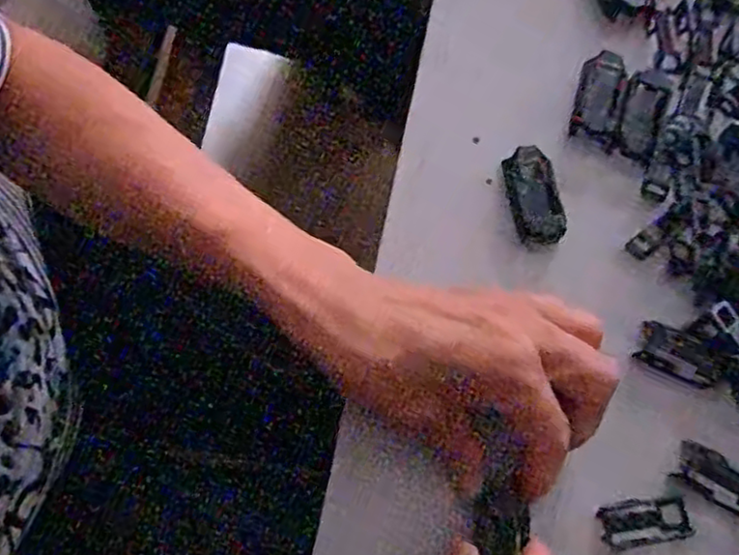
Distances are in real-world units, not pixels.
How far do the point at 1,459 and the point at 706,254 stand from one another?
14.31 inches

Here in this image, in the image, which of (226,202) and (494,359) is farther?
(226,202)

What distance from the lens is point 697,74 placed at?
0.372 meters

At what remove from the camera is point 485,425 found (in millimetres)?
276

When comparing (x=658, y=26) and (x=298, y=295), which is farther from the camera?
(x=658, y=26)

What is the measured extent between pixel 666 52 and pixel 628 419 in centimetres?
19.9

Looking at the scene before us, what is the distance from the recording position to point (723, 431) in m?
0.321

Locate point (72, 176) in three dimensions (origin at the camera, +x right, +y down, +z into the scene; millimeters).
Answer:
(-130, -44, 299)

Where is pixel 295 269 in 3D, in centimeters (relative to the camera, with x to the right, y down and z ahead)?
(-3.1, -0.3, 28.5)

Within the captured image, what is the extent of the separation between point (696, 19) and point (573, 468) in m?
0.253

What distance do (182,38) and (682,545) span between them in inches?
23.03

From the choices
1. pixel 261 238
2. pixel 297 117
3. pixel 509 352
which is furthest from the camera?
pixel 297 117

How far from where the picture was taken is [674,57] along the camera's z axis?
37.4cm

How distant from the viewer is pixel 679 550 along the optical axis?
30.8 cm

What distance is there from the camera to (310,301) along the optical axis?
0.278 meters

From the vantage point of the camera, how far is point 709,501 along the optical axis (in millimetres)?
314

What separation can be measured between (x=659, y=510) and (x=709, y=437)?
0.041 metres

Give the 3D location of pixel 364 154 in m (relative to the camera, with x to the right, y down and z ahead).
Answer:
(-0.005, -0.123, 0.684)

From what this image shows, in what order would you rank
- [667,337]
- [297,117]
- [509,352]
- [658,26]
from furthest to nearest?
[297,117] → [658,26] → [667,337] → [509,352]

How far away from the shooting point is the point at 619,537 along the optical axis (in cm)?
31.1

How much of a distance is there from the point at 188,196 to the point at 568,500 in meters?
0.218

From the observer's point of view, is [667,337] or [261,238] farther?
[667,337]

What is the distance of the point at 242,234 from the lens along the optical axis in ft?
0.965
